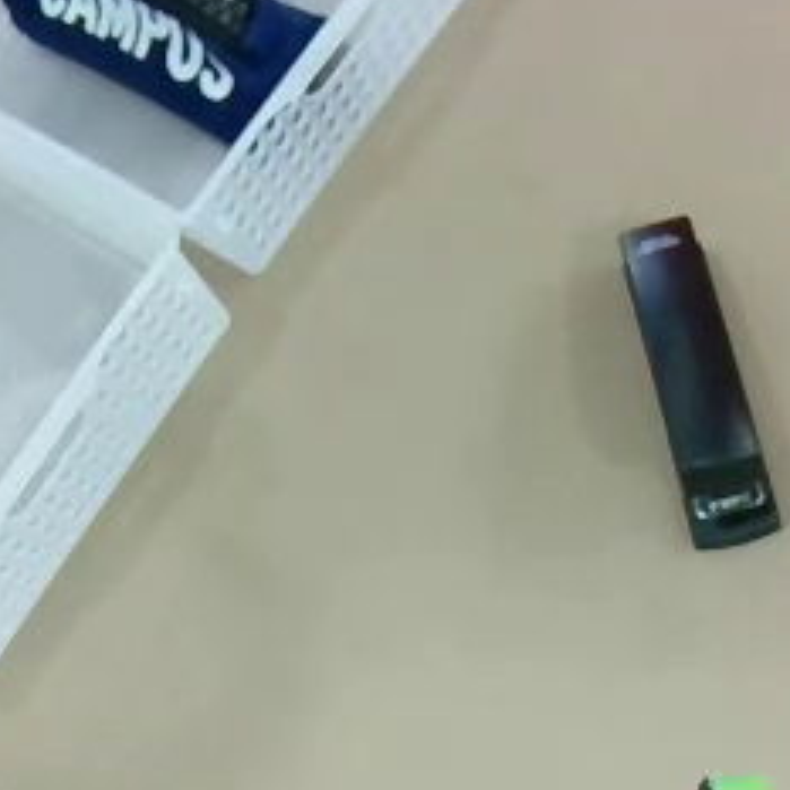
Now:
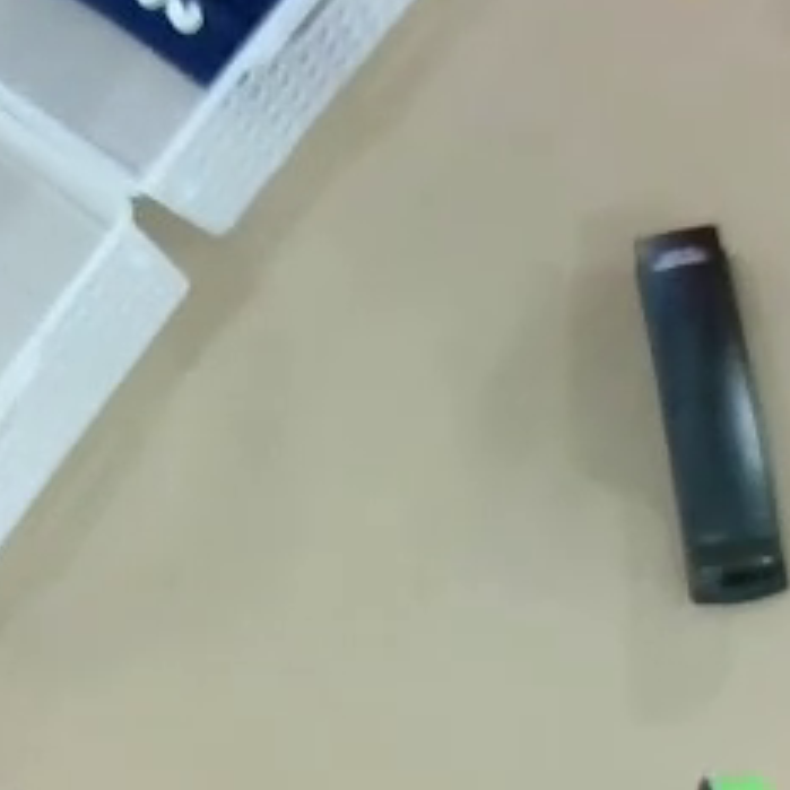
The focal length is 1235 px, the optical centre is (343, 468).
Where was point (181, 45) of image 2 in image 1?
[215, 113]
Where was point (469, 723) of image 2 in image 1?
[502, 680]
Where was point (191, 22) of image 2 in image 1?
[223, 88]
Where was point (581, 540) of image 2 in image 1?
[593, 507]
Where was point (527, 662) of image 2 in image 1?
[551, 620]
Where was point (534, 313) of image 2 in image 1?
[538, 315]
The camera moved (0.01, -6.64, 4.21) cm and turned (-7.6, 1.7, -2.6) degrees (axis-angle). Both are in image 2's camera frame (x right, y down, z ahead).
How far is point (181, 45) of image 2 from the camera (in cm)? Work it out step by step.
Same point in image 1: (215, 113)
Lens distortion: too large to triangulate
Estimated depth ≈ 48.9 cm
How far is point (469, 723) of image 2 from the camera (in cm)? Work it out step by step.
Same point in image 1: (502, 680)
Lens distortion: small
With the camera's turn undone = (502, 680) rotated by (7.6, -1.7, 2.6) degrees = (457, 520)
Shift in y = 520 - 723 = -203 px
Pixels from centre = 520 - 468 = 52 px
Depth = (focal length × move down - pixels from centre × move ahead) / shift = (1235 × (-6.64) - 52 × 4.21) / (-203) = (-8200.4 - 218.92) / (-203) = -8419.32 / (-203) = 41.5 cm
